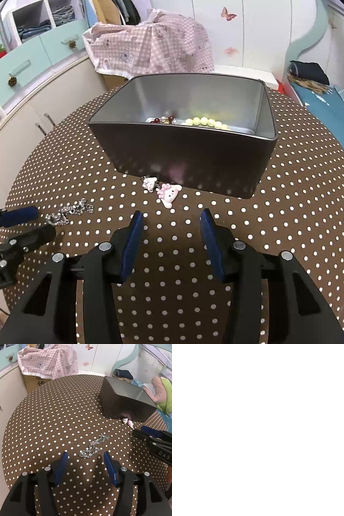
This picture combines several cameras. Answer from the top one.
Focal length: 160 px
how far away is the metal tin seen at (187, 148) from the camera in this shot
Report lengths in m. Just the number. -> 0.108
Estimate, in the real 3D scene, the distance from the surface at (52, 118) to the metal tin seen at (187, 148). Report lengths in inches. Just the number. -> 34.1
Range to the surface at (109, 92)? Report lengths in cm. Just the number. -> 32.7
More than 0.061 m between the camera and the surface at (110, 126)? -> yes
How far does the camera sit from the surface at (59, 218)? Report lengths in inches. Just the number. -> 5.9
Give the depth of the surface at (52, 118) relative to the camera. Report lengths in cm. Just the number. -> 64.6
